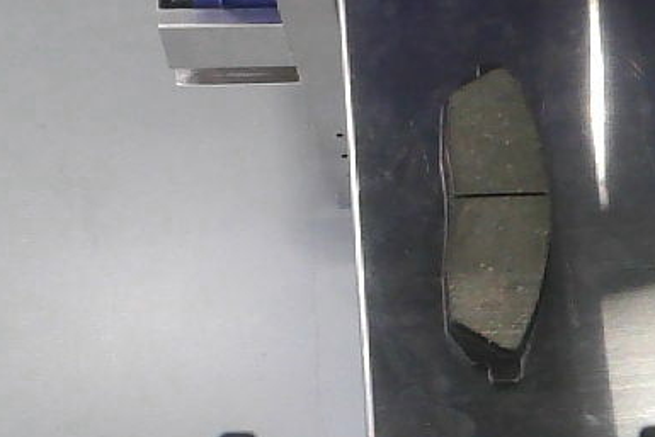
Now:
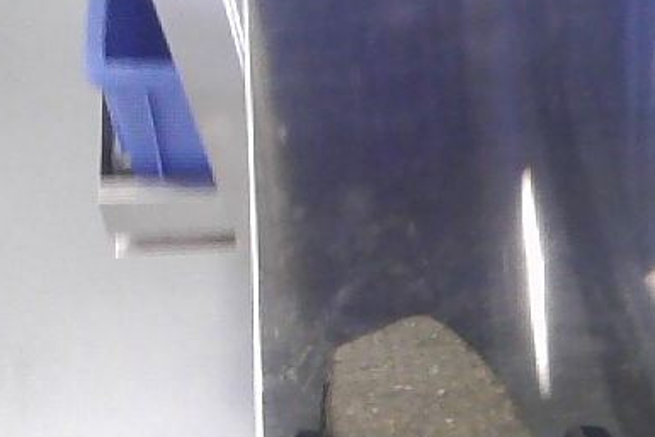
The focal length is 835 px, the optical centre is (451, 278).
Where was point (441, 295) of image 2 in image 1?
[540, 98]
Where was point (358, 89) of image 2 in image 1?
out of view
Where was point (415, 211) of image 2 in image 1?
[513, 10]
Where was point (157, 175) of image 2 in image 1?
[217, 6]
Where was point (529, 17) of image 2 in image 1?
out of view
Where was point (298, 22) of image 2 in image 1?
out of view
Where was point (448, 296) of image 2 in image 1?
[547, 100]
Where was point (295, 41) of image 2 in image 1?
out of view
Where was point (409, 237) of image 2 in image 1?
[506, 37]
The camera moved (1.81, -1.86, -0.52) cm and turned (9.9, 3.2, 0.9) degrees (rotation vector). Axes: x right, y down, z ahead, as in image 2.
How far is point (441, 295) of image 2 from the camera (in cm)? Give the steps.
In image 1: (540, 98)
Lens distortion: small
Corrected for the turn = (540, 98) rotated by (-9.9, -3.2, -0.9) degrees = (490, 244)
Disparity in y = 244 − 295 = -51 px
Pixels from centre = 244 − 278 = -34 px
Depth = (focal length × move down − pixels from centre × move ahead) ÷ disparity = (835 × (-1.86) − (-34) × (-0.52)) ÷ (-51) = (-1553.1 − 17.68) ÷ (-51) = -1570.78 ÷ (-51) = 30.8 cm
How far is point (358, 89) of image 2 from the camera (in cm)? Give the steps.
In image 1: out of view, so can't triangulate
Depth by eye ≈ 36.4 cm
